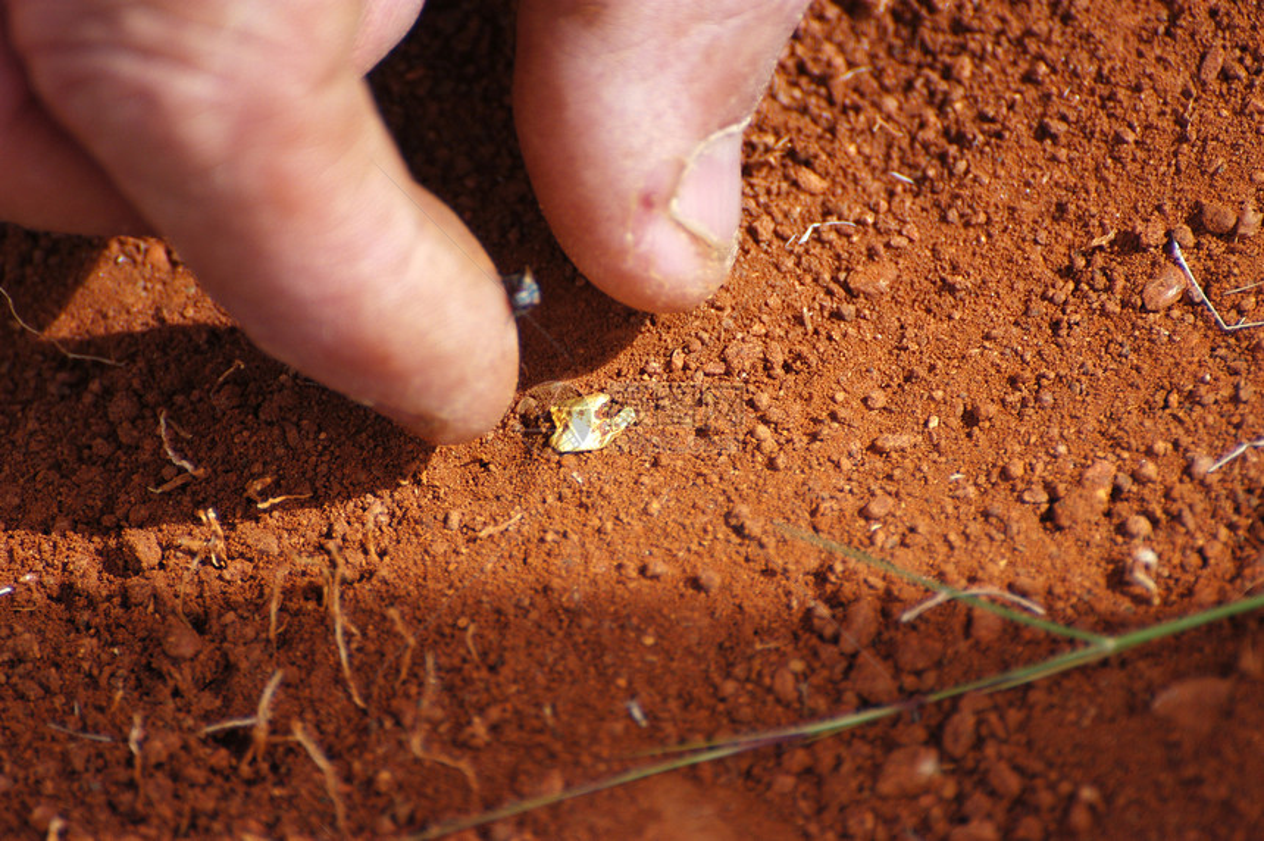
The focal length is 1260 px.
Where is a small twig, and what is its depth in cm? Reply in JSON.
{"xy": [338, 618], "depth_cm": 10.8}
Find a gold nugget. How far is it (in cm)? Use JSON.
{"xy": [585, 424], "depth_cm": 12.1}
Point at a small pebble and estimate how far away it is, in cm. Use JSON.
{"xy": [1194, 703], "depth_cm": 9.5}
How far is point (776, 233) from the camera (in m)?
0.13
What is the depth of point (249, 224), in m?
0.10
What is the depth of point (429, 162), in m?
0.14
